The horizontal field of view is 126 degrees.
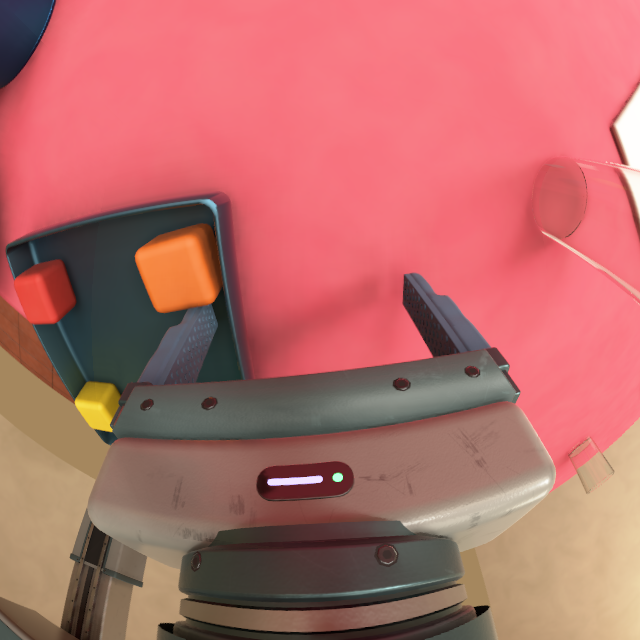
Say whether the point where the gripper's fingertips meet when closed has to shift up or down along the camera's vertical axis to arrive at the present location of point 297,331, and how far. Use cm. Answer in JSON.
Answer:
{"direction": "down", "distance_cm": 1.9}

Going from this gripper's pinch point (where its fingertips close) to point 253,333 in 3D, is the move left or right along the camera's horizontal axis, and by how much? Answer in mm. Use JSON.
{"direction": "left", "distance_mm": 39}

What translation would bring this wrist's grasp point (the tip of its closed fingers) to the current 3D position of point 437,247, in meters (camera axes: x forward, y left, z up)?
(0.007, -0.082, 0.034)

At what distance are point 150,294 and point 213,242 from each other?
1.77 inches

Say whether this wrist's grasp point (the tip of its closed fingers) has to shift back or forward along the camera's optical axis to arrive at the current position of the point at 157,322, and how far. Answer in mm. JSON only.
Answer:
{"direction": "forward", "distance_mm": 23}

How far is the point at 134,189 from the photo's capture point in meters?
0.14

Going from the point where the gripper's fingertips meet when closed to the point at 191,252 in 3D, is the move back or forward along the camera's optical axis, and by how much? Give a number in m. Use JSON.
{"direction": "back", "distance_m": 0.035}

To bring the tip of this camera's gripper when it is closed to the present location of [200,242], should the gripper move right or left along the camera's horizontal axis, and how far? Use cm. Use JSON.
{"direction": "left", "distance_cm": 5.1}

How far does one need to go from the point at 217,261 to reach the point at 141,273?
0.141 feet

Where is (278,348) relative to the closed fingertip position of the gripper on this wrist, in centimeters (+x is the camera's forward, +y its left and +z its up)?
(4.3, 2.2, -3.2)

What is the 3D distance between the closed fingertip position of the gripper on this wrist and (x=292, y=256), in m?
0.03

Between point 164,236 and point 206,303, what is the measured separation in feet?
0.15

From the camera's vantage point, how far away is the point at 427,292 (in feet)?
0.45

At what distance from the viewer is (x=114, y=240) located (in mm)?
151

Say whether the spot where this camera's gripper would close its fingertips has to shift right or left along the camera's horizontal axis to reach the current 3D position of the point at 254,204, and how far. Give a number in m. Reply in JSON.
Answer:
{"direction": "left", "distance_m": 0.030}

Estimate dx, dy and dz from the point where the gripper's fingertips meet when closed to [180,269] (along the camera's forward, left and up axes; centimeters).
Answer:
(-3.2, 6.2, 1.3)

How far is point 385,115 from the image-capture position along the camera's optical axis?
12.7 centimetres

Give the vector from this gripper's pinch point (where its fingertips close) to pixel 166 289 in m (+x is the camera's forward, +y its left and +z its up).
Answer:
(-0.027, 0.073, 0.004)

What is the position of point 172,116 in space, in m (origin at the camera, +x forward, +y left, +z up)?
(0.119, 0.082, 0.113)

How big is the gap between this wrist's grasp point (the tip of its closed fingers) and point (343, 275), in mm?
31
